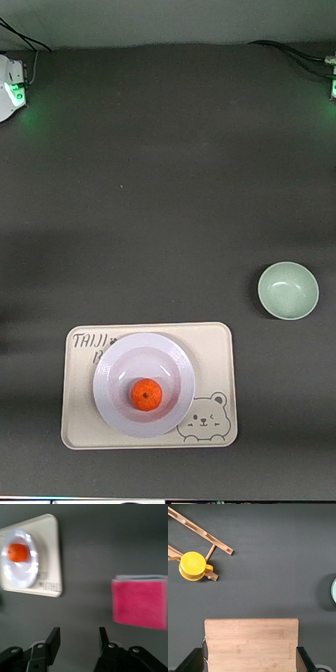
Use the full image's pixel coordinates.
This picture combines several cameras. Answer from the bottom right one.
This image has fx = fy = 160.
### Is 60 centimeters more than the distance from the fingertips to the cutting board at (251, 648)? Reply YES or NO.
YES.

